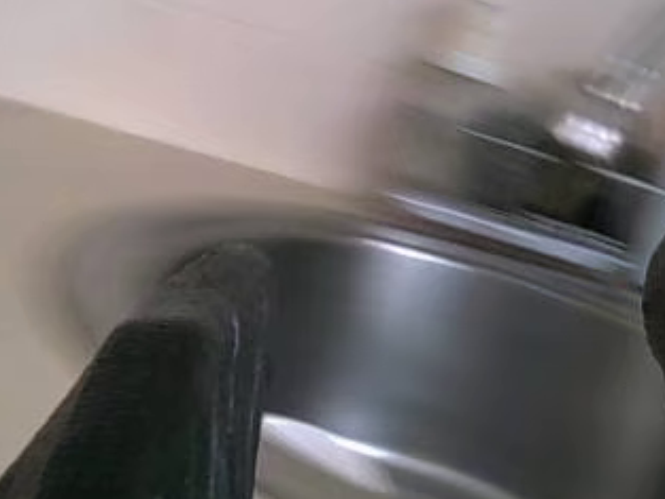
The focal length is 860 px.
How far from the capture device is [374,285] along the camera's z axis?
23.22 inches

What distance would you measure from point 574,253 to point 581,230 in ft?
0.061

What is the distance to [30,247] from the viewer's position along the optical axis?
38.7cm

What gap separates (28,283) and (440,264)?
0.320 meters

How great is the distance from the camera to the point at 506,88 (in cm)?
64.1

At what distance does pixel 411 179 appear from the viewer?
2.164 feet

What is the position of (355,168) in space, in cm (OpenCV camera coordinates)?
(1.8, -6.7, 70.2)

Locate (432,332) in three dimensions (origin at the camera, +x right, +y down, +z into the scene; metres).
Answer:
(0.069, 0.057, 0.599)

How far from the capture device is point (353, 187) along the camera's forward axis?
705mm

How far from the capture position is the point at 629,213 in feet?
2.064

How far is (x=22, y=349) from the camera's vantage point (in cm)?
29.0

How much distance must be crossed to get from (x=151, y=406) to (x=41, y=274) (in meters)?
0.312

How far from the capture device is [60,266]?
37.3cm

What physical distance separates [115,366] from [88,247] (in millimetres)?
350

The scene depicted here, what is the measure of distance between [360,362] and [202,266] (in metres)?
0.500

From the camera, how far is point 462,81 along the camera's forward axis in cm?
63.5

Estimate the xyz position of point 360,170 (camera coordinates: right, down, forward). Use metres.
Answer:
(0.022, -0.065, 0.702)
